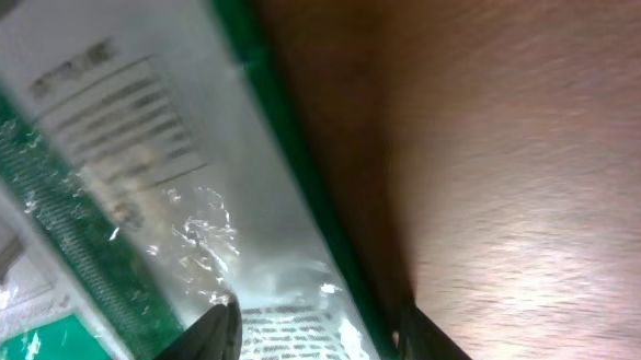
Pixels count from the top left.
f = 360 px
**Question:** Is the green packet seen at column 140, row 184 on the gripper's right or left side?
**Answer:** left

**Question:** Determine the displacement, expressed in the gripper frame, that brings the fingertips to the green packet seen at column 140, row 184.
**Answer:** 44 mm to the left, 35 mm up, 13 mm forward

